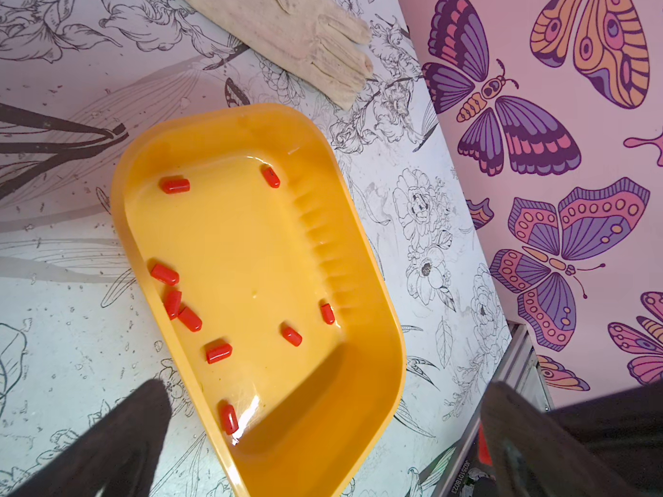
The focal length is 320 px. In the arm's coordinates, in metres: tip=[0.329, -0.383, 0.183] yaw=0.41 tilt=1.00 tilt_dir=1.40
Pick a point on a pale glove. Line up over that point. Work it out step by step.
Pale glove: pixel (281, 10)
Spot straight below the gripper: (165, 359)
Offset right in the image ≈ 0.065 m
Offset up in the image ≈ 0.324 m
Image right, in the arm's axes = (cos(yaw), sin(yaw)) = (cos(0.41), sin(0.41)) = (0.917, 0.399)
Image up, in the arm's axes = (-sin(yaw), cos(yaw)) = (-0.399, 0.917)
Move = offset right · image right + offset up · image up = 0.065 · (0.917, 0.399) + 0.324 · (-0.399, 0.917) = (-0.070, 0.323) m
New position = tip + move = (0.329, -0.383) + (-0.070, 0.323) = (0.259, -0.060) m
Distance to move = √((-0.070)² + 0.323²) = 0.330 m
Lined up before moving (within 0.02 m)? 0.330 ≥ 0.02, so no
